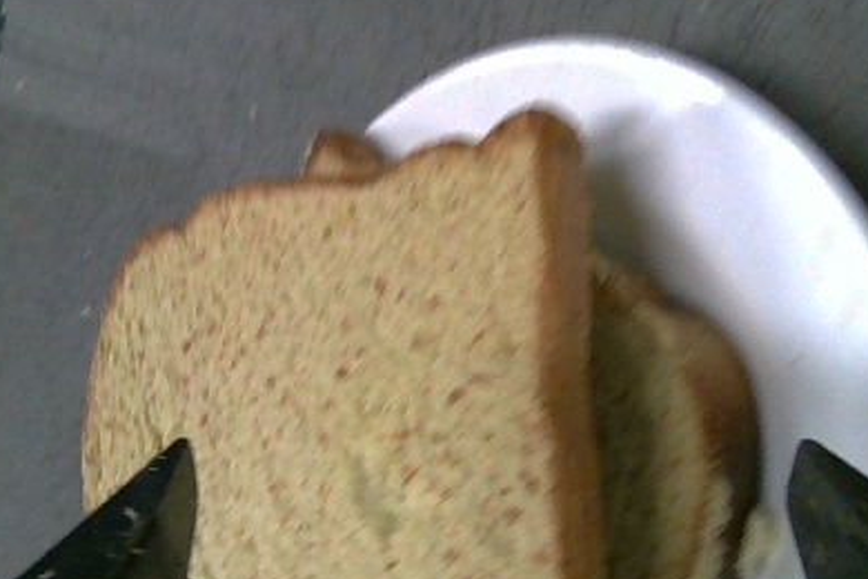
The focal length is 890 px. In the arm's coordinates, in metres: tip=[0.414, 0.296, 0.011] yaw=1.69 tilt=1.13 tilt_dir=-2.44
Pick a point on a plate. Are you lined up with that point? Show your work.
Plate: pixel (715, 197)
Going straight down, the gripper lands at: (843, 507)
Offset right in the picture ≈ -0.005 m
Offset up in the picture ≈ 0.055 m
Picture right, in the arm's axes = (cos(yaw), sin(yaw)) = (cos(1.69), sin(1.69)) = (-0.119, 0.993)
Picture up, in the arm's axes = (-sin(yaw), cos(yaw)) = (-0.993, -0.119)
Move = offset right · picture right + offset up · picture up = -0.005 · (-0.119, 0.993) + 0.055 · (-0.993, -0.119) = (-0.054, -0.012) m
Target = tip + move = (0.414, 0.296) + (-0.054, -0.012) = (0.360, 0.284) m
Distance to move = √((-0.054)² + (-0.012)²) = 0.055 m
Lined up (within 0.02 m)? 0.055 ≥ 0.02, so no
